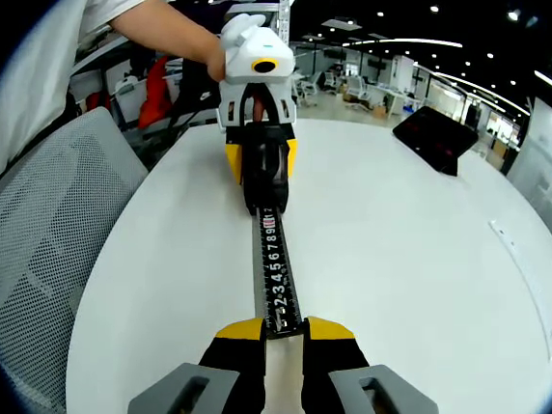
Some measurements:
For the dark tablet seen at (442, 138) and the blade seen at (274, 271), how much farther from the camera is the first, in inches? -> approx. 7.7 inches
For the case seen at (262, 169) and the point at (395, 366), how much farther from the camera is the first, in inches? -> approx. 3.8 inches
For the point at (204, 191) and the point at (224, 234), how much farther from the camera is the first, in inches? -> approx. 2.3 inches
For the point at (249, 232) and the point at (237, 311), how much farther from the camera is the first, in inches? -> approx. 2.6 inches
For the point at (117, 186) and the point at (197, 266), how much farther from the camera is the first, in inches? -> approx. 3.2 inches
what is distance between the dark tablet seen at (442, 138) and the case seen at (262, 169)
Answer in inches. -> approx. 17.2 inches
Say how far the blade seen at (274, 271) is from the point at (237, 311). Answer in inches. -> approx. 1.6 inches
